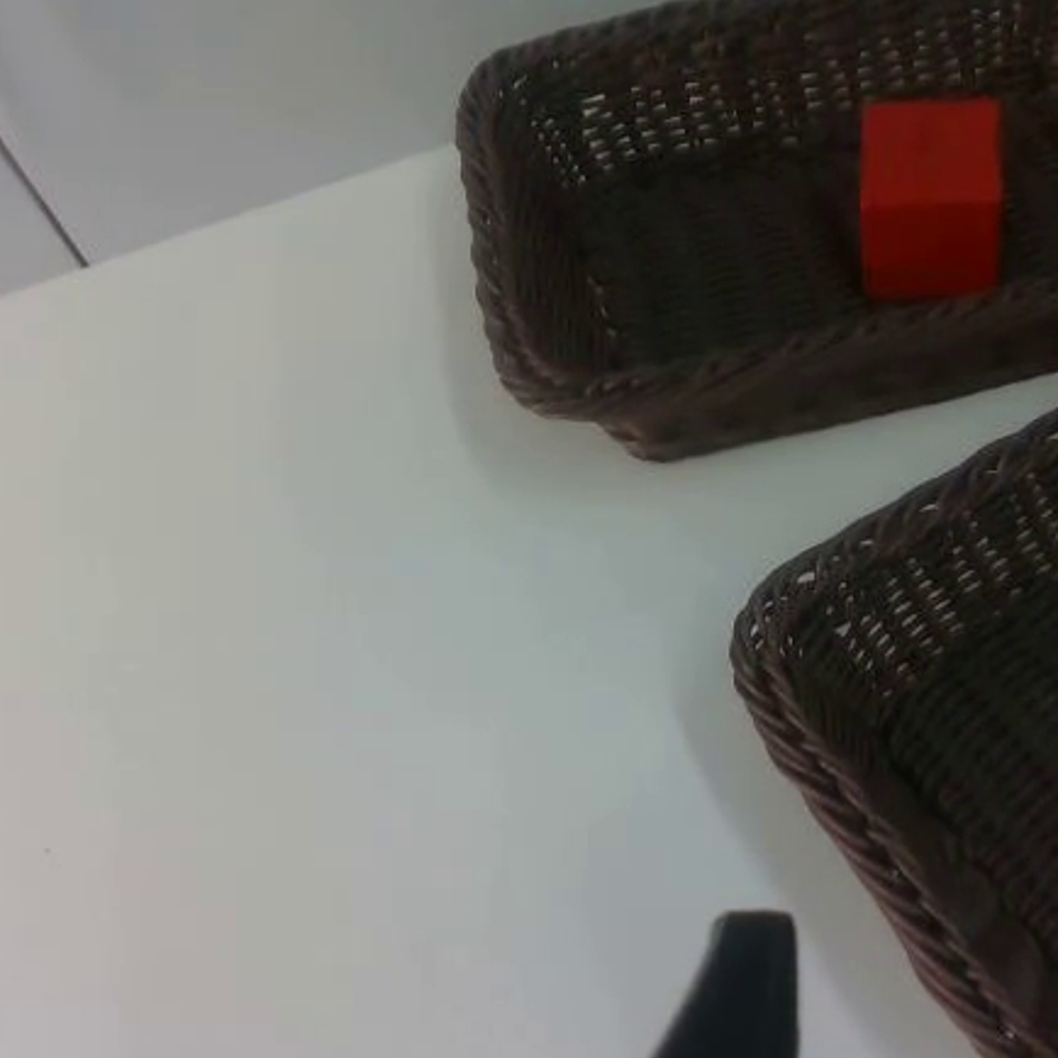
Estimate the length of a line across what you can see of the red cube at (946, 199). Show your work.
Actual size ≈ 4.9 cm
Edge pixels: (861, 199), (1003, 199)
Size in pixels = 1003 - 861 = 142 px
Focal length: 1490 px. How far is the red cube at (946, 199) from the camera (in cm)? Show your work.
Distance = focal length · actual size / size in pixels = 1490 · 4.9 / 142 = 51.4 cm
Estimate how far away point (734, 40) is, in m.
0.591
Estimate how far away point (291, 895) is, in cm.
48.6
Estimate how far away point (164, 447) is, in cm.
59.5
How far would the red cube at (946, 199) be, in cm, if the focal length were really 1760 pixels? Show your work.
Distance = focal length · actual size / size in pixels = 1760 · 4.9 / 142 = 60.7 cm
